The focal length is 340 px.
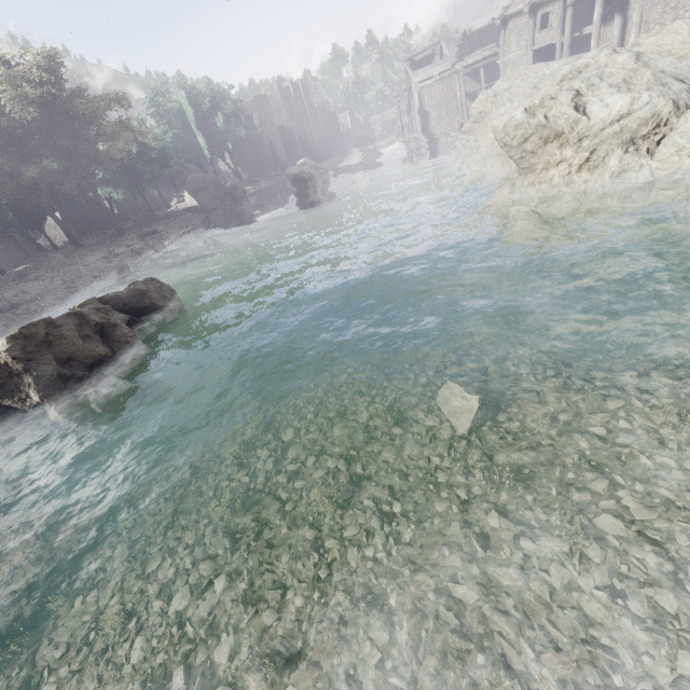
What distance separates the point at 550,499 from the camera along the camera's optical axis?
340cm

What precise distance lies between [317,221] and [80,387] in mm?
17754

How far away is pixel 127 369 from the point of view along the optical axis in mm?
7324

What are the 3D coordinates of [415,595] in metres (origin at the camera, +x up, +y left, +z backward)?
(-2.23, -0.63, -3.07)

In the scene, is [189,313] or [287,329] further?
[189,313]

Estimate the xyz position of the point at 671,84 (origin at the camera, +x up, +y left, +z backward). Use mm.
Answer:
(6132, -7681, -8125)

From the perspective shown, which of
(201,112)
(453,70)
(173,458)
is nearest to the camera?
(173,458)

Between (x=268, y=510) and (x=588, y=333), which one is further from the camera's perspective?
(x=588, y=333)

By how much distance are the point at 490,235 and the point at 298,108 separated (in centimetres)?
6746

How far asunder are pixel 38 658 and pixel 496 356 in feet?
22.5

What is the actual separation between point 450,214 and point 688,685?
14.7 meters

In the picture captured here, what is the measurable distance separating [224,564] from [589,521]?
381 cm

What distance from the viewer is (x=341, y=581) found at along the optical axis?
11.1 feet

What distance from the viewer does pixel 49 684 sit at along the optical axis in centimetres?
350

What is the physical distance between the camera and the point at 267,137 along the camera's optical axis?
5419cm

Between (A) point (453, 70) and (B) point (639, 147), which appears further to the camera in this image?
(A) point (453, 70)

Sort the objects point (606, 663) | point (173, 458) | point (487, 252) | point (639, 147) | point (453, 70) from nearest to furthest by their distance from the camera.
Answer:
1. point (606, 663)
2. point (173, 458)
3. point (639, 147)
4. point (487, 252)
5. point (453, 70)

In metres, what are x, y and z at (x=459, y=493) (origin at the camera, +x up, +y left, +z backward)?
(-1.60, -1.24, -3.72)

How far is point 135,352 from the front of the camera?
7.65 m

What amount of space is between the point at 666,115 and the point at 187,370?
12.5 meters

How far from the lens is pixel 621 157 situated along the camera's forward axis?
7.88m

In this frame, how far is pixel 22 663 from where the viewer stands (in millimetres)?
3812

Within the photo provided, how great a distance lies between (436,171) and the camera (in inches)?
952
